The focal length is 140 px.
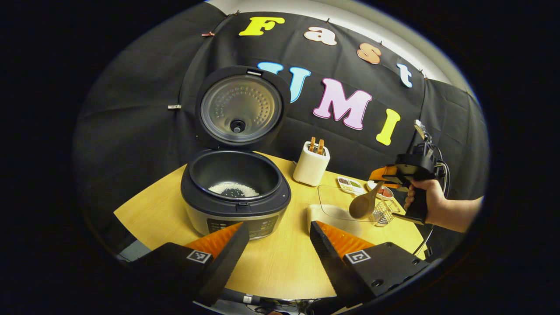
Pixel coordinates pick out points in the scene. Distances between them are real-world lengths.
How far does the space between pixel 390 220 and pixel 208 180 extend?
0.68m

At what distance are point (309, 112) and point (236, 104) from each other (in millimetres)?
576

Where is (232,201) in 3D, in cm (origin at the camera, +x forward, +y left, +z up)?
(21.1, 7.7, -7.5)

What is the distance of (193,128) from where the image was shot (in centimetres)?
77.1

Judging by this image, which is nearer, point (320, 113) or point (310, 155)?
point (310, 155)

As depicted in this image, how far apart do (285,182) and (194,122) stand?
80.0 cm

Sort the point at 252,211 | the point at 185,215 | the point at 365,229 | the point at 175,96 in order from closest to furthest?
the point at 252,211 < the point at 185,215 < the point at 365,229 < the point at 175,96

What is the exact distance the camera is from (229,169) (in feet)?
1.25

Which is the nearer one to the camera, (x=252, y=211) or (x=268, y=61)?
(x=252, y=211)

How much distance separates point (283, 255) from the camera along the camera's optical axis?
0.848 ft

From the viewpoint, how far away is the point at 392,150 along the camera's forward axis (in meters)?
0.83

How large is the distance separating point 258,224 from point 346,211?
361 millimetres

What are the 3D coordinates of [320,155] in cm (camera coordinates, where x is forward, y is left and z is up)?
(55.5, -16.7, 2.1)

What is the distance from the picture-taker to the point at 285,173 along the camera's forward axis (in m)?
0.67

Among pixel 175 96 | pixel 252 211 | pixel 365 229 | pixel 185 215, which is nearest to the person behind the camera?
pixel 252 211

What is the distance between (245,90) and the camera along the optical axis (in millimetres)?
285

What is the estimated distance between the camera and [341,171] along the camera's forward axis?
35.57 inches

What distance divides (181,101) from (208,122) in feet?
2.21

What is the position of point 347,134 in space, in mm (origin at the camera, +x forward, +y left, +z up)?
(813, -437, 187)

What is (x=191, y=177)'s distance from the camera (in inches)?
8.57

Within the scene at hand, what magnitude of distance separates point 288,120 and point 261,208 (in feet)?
2.27

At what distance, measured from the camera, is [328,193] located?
0.58 m
